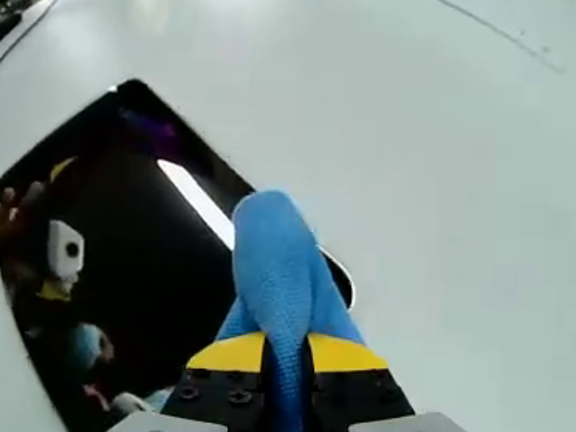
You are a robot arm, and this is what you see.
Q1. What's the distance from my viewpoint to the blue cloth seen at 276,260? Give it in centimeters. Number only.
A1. 12.1

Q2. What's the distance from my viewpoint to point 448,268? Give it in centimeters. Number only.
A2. 14.8

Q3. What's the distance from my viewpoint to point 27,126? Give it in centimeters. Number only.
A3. 21.0

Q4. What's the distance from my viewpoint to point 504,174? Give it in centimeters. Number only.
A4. 17.3

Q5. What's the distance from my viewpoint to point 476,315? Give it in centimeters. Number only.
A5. 13.7

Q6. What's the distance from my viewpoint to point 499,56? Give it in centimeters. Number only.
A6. 23.4

